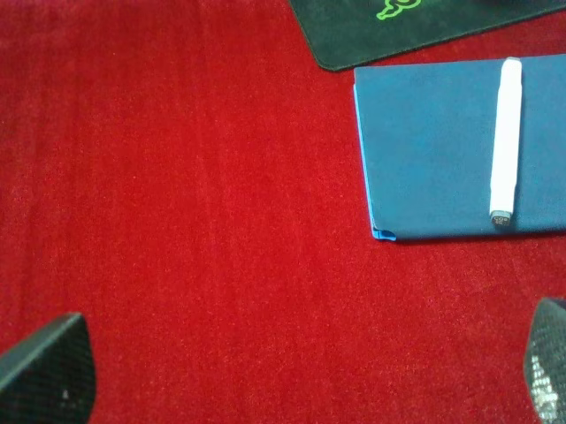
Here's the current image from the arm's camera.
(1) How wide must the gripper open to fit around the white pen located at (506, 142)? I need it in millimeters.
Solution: 17 millimeters
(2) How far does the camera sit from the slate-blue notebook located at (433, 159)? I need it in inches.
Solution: 15.8 inches
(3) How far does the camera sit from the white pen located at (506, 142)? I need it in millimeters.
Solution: 398 millimeters
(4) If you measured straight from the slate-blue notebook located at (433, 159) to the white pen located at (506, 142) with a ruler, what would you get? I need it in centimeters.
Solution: 5.3 centimeters
